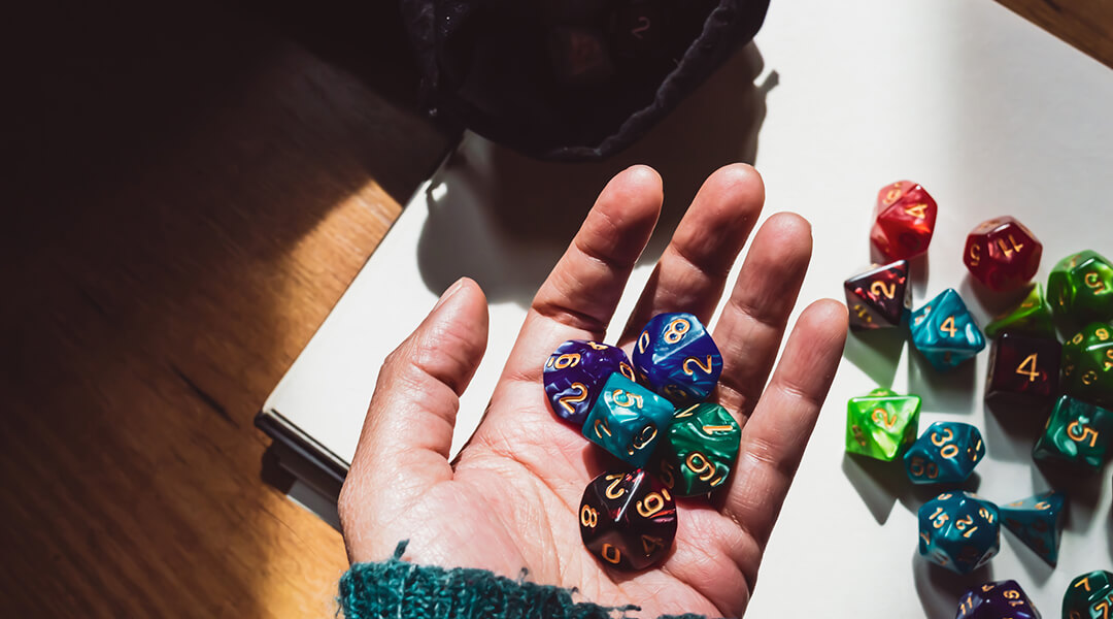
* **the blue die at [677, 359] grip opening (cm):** 1.6
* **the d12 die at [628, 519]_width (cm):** 1.9
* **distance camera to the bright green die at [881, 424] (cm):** 20.9
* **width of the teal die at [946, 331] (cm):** 1.5
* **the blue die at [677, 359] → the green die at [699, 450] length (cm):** 1.8
